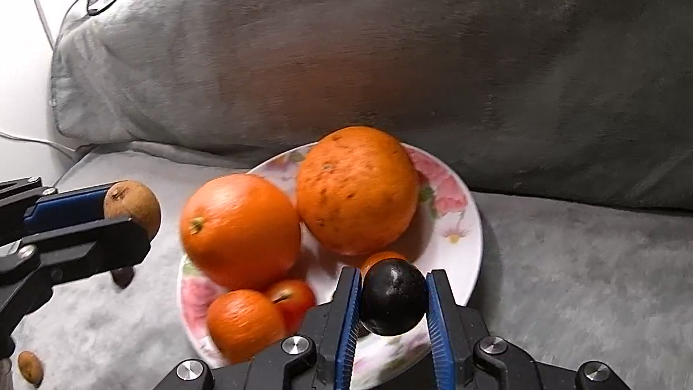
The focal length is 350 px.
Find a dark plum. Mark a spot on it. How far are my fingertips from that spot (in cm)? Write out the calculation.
Where the fingertips would meet: at (391, 287), depth ~ 12.9 cm
Dark plum: at (393, 298), depth ~ 10.9 cm
Ahead = object depth - fingertip depth = 10.9 - 12.9 = -2.0 cm
Right of the fingertips ~ 0.0 cm
Down from the fingertips ~ -0.2 cm
Straight-line distance = sqrt(ahead**2 + right**2 + down**2) = sqrt((-2.0)**2 + 0.0**2 + (-0.2)**2) = 2.0 cm
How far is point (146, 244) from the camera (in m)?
0.10
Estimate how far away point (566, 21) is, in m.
0.14
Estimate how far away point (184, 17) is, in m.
0.20
